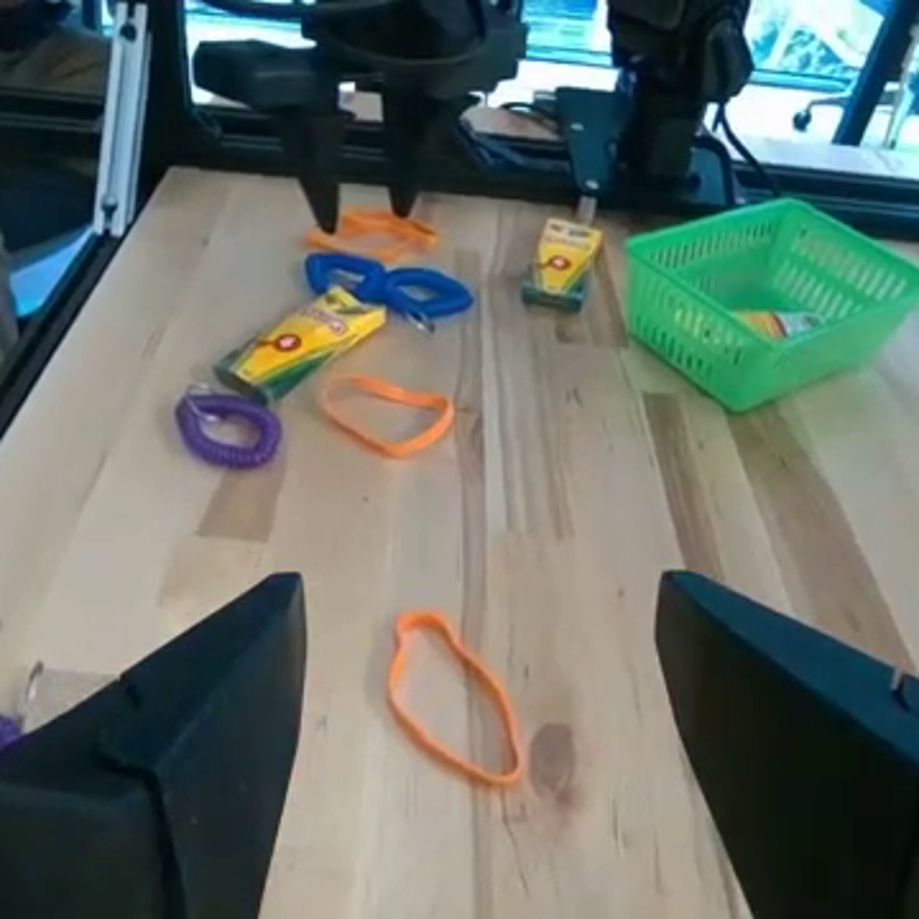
> Gripper shoves the yellow crayon pack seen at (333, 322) sideways, camera view: which way does it go, right or left?
Left
> Is the statement 'the yellow crayon pack is to the left of the gripper, as the camera sees it' false or true?
True
